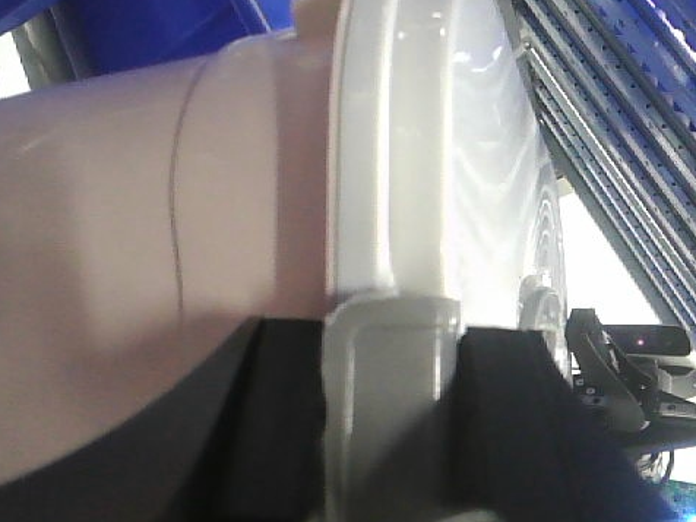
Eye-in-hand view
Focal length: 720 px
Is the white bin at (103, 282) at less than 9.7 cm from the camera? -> no
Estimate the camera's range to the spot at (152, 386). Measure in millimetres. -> about 139 mm
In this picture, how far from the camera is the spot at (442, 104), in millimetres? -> about 115 mm
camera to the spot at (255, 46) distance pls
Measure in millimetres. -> about 160 mm
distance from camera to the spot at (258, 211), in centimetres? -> about 13.2 cm
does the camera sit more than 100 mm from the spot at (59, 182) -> yes
